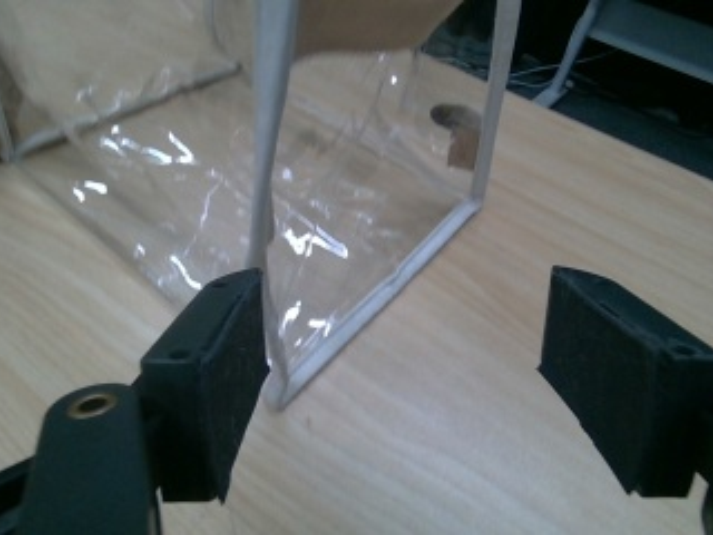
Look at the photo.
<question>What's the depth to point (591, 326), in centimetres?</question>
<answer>Around 8.2cm.</answer>
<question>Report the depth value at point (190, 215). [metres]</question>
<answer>Around 0.301m.</answer>
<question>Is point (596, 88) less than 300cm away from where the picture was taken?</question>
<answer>Yes.</answer>
